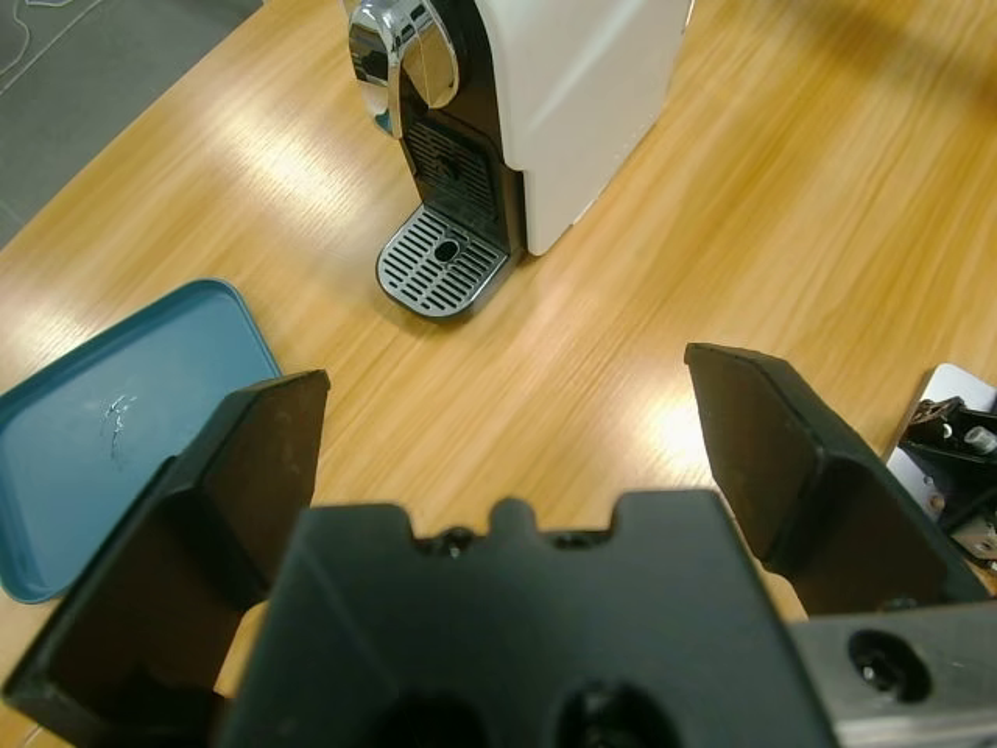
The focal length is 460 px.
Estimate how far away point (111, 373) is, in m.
0.359
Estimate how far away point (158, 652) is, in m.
0.066
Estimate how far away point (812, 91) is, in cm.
38.9
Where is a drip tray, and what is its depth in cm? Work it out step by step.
Position in the image: (438, 268)
Opposite edges: (391, 240), (485, 297)
Apparent size = √((485 − 391)² + (297 − 240)²) = 110 px
Actual size ≈ 8.5 cm
Distance from the camera = focal length × actual size / apparent size = 460 × 8.5 / 110 = 35.5 cm
